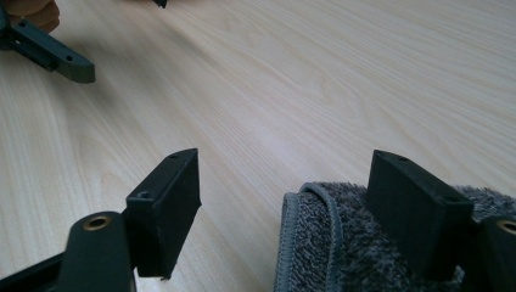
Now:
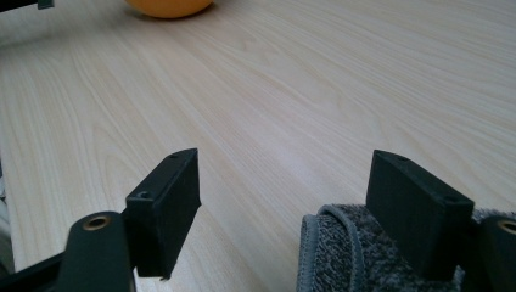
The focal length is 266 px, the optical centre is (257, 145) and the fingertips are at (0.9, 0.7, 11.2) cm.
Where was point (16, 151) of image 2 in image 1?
out of view
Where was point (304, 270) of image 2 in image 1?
[285, 247]
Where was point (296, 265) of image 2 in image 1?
[277, 244]
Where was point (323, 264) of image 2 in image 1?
[303, 240]
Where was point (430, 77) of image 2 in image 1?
[412, 60]
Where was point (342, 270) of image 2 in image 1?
[322, 246]
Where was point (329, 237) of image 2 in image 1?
[309, 214]
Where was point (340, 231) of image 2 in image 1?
[320, 208]
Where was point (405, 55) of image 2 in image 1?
[389, 38]
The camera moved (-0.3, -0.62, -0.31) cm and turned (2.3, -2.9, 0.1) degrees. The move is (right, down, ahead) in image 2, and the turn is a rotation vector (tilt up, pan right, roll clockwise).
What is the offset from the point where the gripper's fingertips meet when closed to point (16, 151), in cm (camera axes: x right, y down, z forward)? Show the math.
Match in image 1: out of view, so can't triangulate
Depth ≈ 20.6 cm
Right of the camera ≈ -18.9 cm
Down from the camera ≈ 0.4 cm
From the fingertips = (right, down, depth) − fingertips = (-18.9, 0.4, 20.6) − (0.9, 0.7, 11.2) = (-19.8, -0.3, 9.4) cm
Between the fingers? no
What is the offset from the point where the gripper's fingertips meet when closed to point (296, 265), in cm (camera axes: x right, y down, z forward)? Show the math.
Match in image 1: (277, 244)
Lens distortion: small
With the camera's turn undone = (277, 244) rotated by (-2.3, 2.9, -0.1) degrees = (291, 257)
Disparity in y = 257 − 265 = -8 px, too small to triangulate
Depth ≈ 14.1 cm
Right of the camera = (x − centre x) × depth ÷ focal length = (296 − 257) × 14.1 ÷ 266 = 2.1 cm
Down from the camera = (y − centre y) × depth ÷ focal length = (265 − 145) × 14.1 ÷ 266 = 6.4 cm
From the fingertips = (right, down, depth) − fingertips = (2.1, 6.4, 14.1) − (0.9, 0.7, 11.2) = (1.2, 5.7, 2.9) cm
Between the fingers? no
